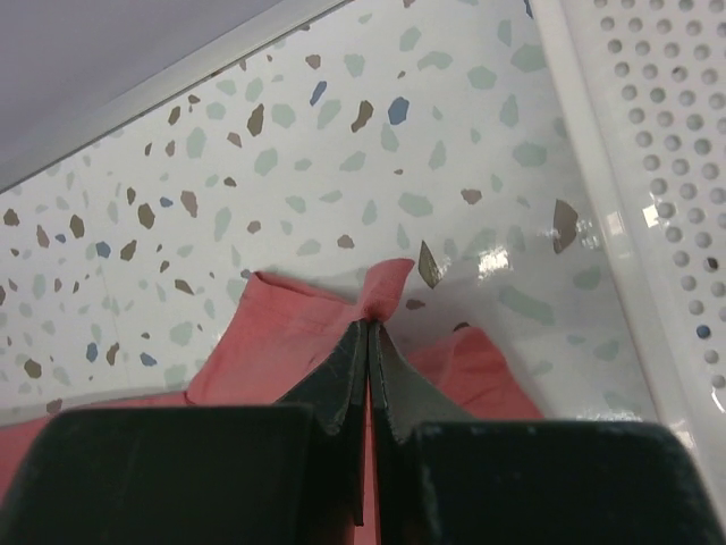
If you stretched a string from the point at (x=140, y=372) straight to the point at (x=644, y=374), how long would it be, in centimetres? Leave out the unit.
32.7
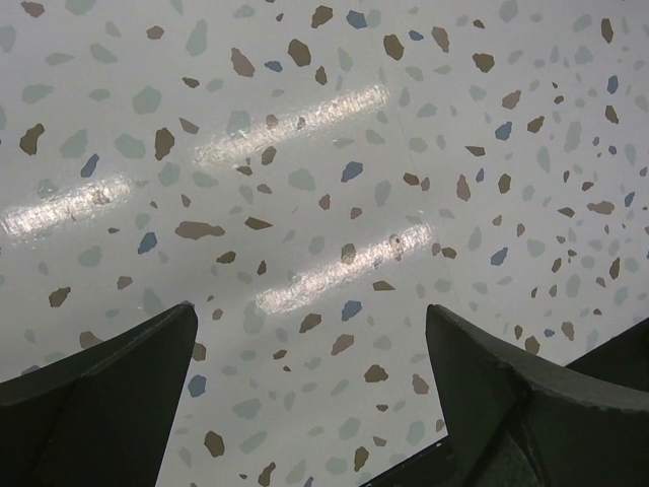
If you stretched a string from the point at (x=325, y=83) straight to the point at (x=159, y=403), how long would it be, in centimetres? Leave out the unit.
23.3
